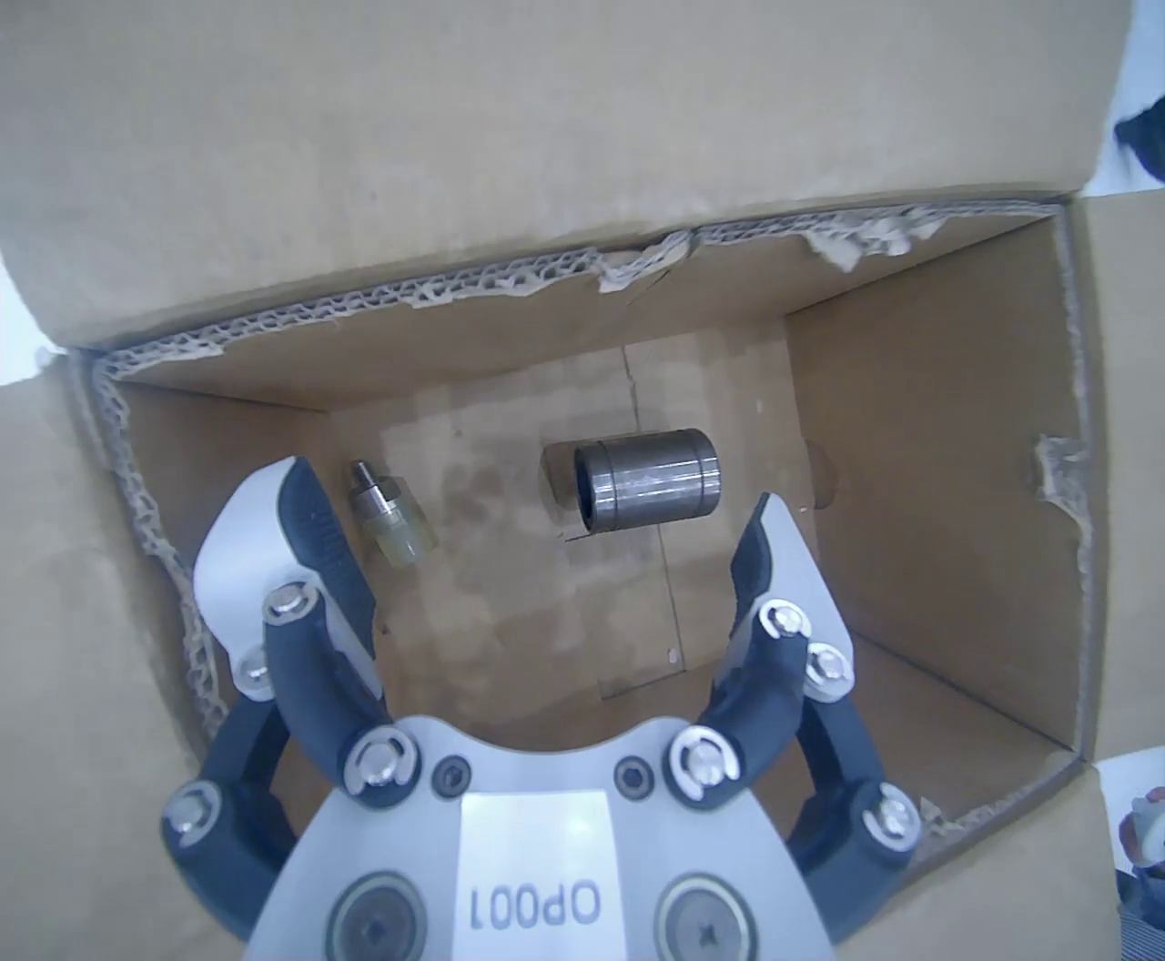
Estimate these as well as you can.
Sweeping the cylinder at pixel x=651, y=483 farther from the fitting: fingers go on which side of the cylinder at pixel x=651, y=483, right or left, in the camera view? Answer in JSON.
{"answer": "left"}
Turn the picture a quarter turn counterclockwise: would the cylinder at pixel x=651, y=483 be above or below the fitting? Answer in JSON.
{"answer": "above"}
